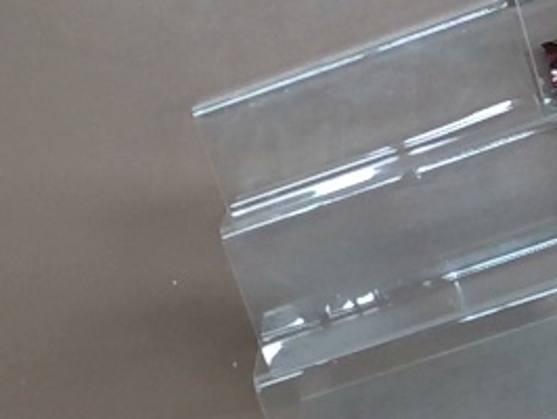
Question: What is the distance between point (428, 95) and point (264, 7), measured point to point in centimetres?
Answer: 13.0

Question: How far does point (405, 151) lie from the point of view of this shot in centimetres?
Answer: 58.2

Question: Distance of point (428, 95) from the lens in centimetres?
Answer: 57.7

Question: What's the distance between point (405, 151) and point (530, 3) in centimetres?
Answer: 13.3

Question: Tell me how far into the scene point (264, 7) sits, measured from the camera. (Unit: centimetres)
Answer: 57.3

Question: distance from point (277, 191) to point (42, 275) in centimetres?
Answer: 18.7

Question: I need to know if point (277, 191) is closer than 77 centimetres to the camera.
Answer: Yes.

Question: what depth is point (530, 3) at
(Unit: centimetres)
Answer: 56.1

